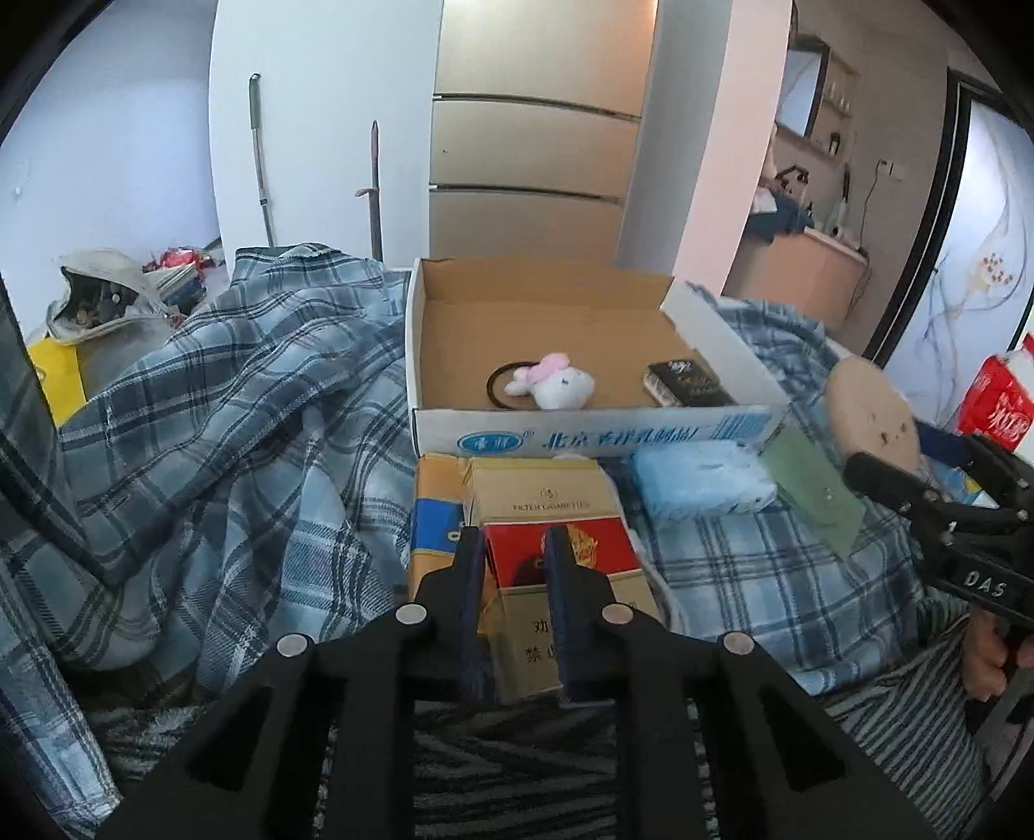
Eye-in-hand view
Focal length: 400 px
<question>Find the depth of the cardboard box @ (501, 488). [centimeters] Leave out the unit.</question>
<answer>14.5</answer>
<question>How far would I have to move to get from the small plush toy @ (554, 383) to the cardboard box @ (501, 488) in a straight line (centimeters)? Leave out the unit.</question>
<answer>9.3</answer>
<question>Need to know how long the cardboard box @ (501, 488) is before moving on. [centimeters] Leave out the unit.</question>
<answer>5.9</answer>
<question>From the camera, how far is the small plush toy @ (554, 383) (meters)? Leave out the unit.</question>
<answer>0.220</answer>
